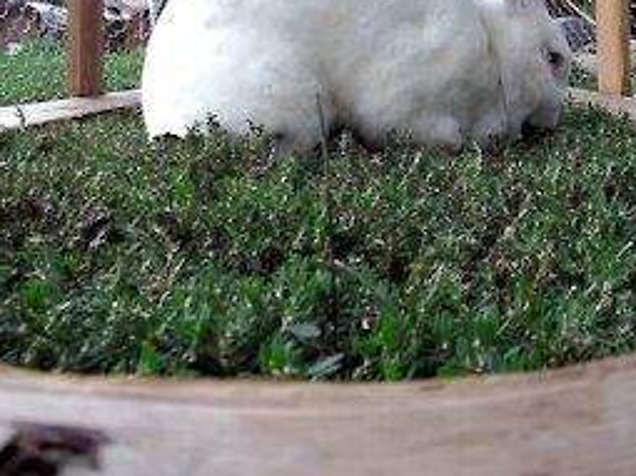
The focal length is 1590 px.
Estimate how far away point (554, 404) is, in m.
0.749
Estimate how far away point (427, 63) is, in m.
1.393
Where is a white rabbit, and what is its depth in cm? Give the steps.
Location: (357, 43)
Endpoints: (148, 48), (562, 38)
Size in pixels = √((562 - 148)² + (48 - 38)²) = 414 px
Actual size ≈ 36.0 cm
Depth = focal length × actual size / size in pixels = 1590 × 36.0 / 414 = 138.3 cm
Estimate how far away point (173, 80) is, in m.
1.335
